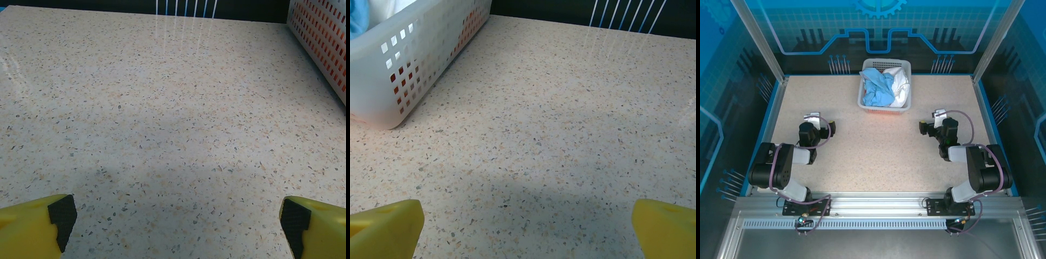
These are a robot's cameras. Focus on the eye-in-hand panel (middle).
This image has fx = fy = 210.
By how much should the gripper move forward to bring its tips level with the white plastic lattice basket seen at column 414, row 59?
13 centimetres

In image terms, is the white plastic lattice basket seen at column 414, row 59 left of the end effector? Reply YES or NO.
YES

